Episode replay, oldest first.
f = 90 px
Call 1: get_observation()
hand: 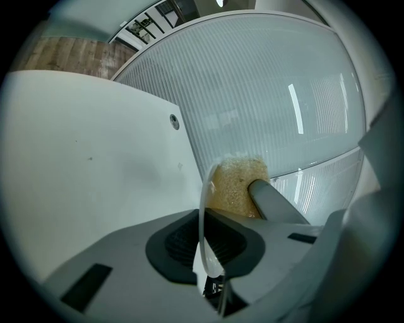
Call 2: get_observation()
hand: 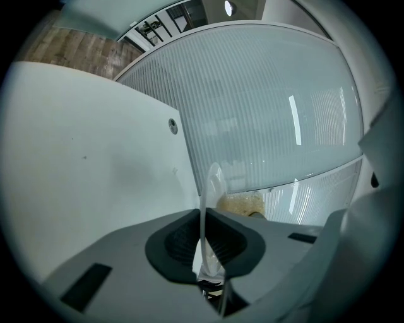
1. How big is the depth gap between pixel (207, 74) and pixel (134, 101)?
21.3 centimetres
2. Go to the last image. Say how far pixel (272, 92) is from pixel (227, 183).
53.8 centimetres
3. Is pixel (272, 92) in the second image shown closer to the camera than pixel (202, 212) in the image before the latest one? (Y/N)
N
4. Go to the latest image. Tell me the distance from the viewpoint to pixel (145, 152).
21.2 centimetres
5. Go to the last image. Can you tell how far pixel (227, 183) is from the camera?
51.4 centimetres
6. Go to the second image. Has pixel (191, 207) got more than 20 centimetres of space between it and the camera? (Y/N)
Y
